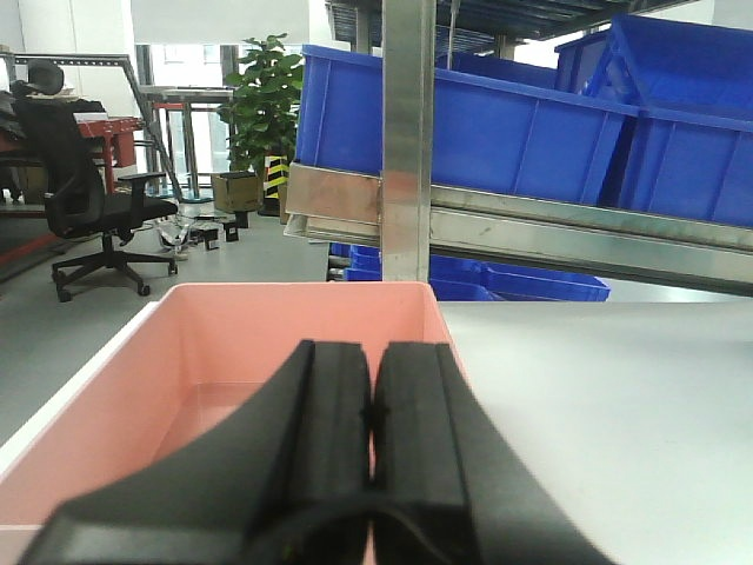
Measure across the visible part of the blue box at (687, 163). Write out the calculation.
Physical span: about 14.7 cm
Edges: (685, 216), (689, 111)
Apparent span = sqrt((689 - 685)^2 + (216 - 111)^2) = 105 px
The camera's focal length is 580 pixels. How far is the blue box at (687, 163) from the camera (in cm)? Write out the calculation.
Distance = focal length * physical span / apparent span = 580 * 14.7 / 105 = 81.2 cm
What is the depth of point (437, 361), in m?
0.102
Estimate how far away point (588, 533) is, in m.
0.405
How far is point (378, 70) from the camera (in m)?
0.819
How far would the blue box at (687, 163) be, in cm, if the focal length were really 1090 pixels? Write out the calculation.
Distance = focal length * physical span / apparent span = 1090 * 14.7 / 105 = 152.6 cm
